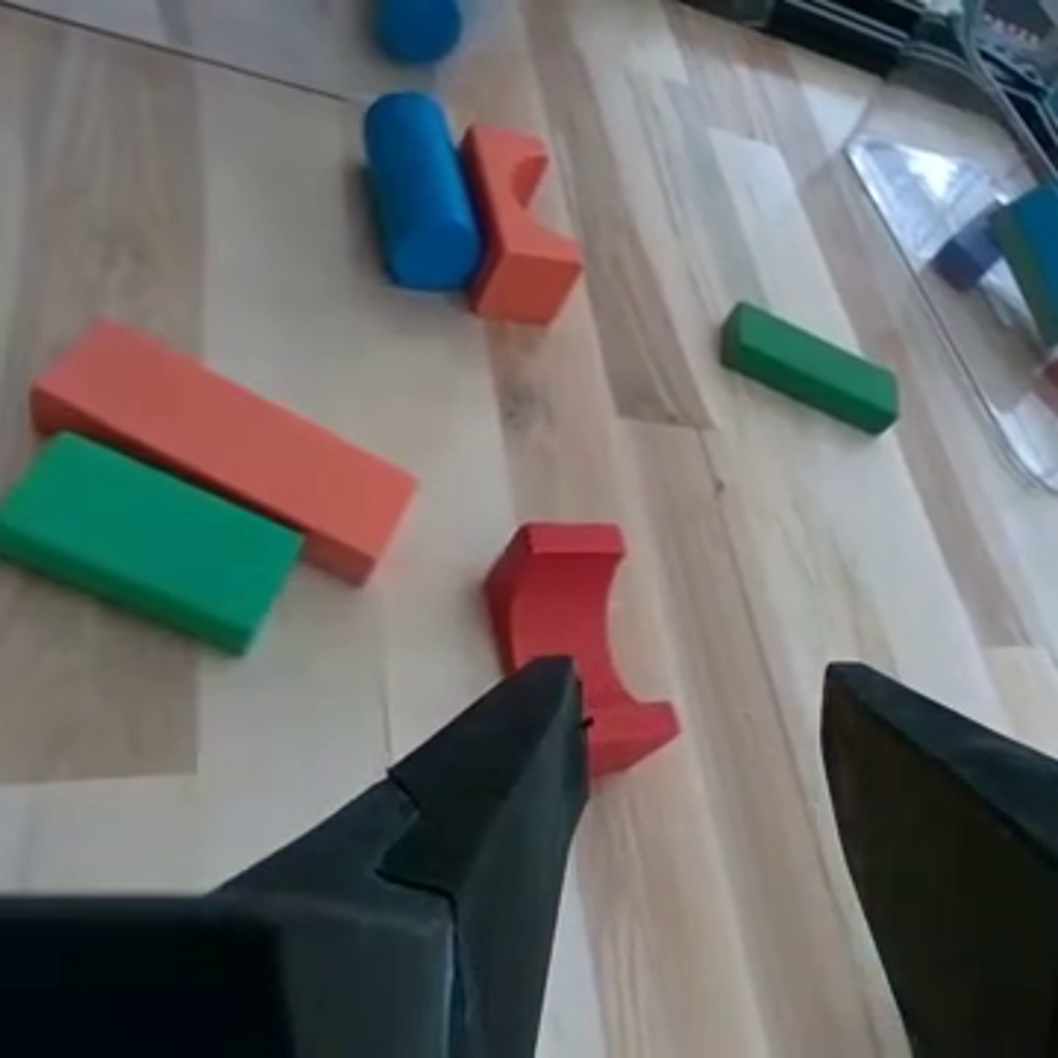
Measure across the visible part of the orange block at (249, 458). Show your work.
Real size ~ 8.8 cm
Endpoints: (55, 364), (394, 529)
Size in the image = sqrt((394 - 55)**2 + (529 - 364)**2) = 377 px
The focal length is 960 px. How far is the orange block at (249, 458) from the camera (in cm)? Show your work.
Distance from the camera = focal length * real size / size in the image = 960 * 8.8 / 377 = 22.4 cm
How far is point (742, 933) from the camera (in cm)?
24.7
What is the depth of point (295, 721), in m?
0.223
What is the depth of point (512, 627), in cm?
25.1
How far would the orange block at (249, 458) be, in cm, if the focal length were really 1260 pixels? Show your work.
Distance from the camera = focal length * real size / size in the image = 1260 * 8.8 / 377 = 29.4 cm
